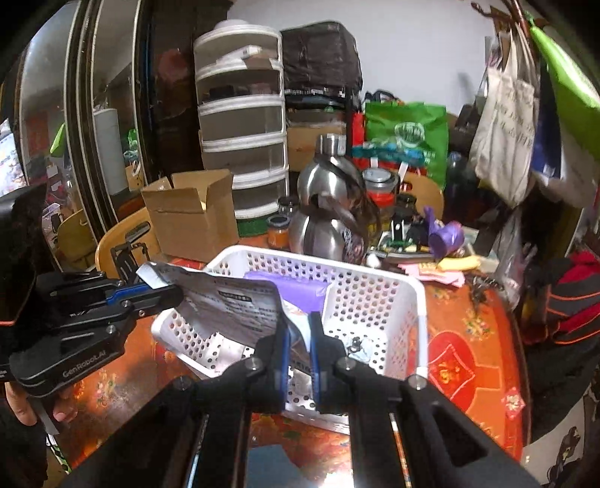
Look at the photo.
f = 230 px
distance camera to point column 193, row 106: 1000 mm
distance camera to point column 258, row 134: 520 mm
distance camera to point column 401, row 372: 238 mm
distance camera to point column 112, row 173: 943 mm
distance camera to point column 318, row 106: 810 mm
distance camera to point column 460, row 217: 902 mm
